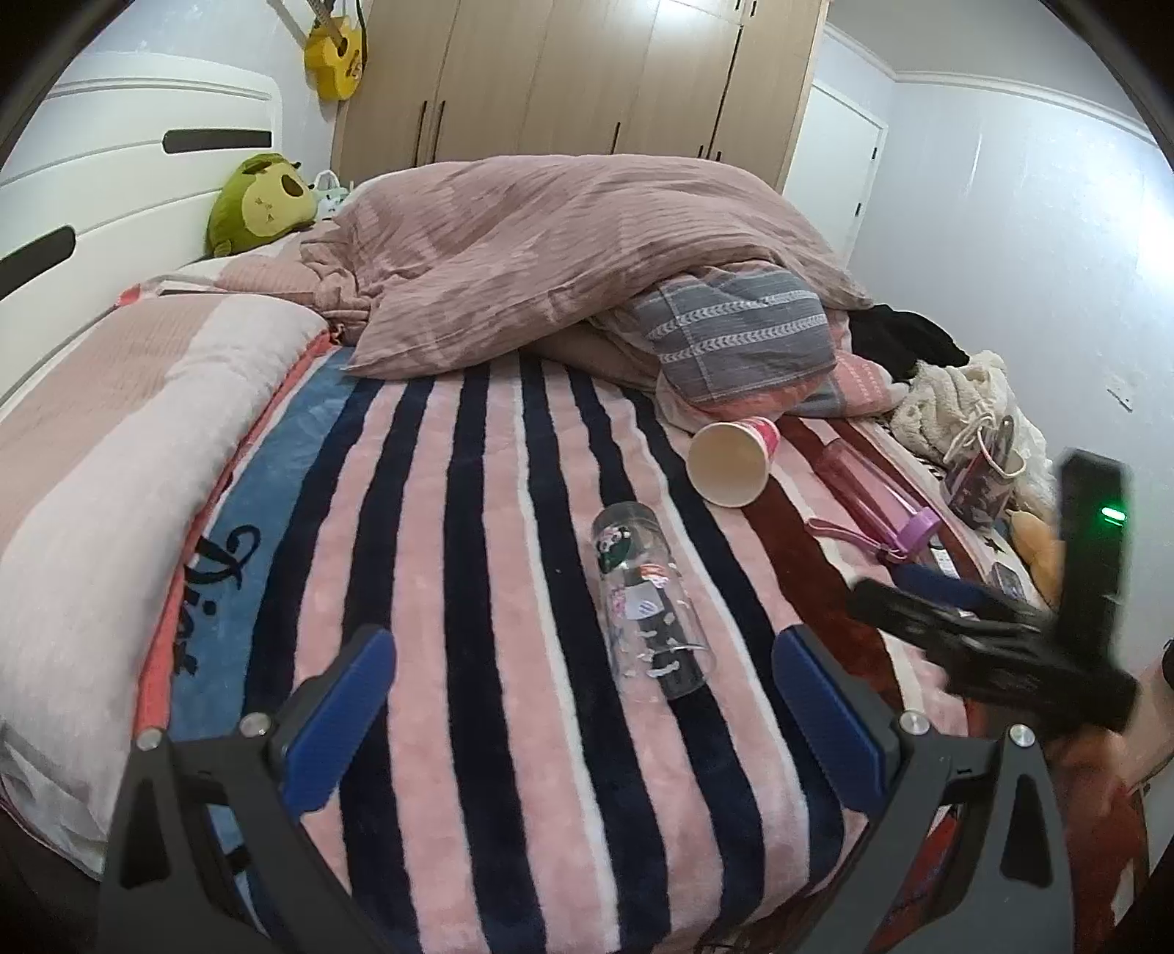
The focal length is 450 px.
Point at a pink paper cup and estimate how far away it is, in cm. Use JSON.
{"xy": [734, 463], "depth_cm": 40.9}
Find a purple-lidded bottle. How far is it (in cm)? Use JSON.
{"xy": [873, 500], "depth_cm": 45.6}
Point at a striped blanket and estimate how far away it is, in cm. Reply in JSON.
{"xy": [469, 558], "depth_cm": 32.0}
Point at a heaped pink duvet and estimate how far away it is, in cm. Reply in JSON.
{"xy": [572, 241], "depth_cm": 52.5}
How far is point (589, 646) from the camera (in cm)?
28.7
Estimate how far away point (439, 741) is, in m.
0.212
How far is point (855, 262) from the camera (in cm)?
252.2
